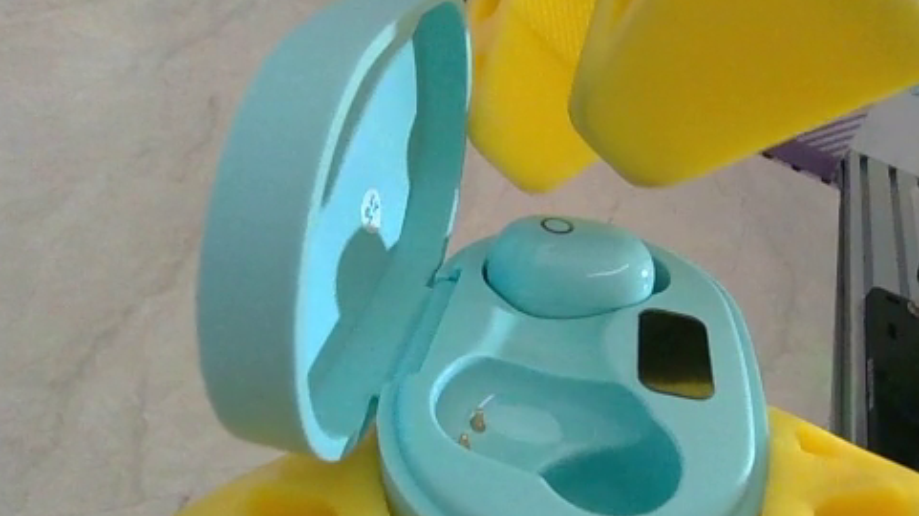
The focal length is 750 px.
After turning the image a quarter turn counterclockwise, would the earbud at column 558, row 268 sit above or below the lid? Above.
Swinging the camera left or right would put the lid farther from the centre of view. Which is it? Right.
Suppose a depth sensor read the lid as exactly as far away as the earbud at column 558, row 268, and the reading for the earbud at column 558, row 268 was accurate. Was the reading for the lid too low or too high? Too high.
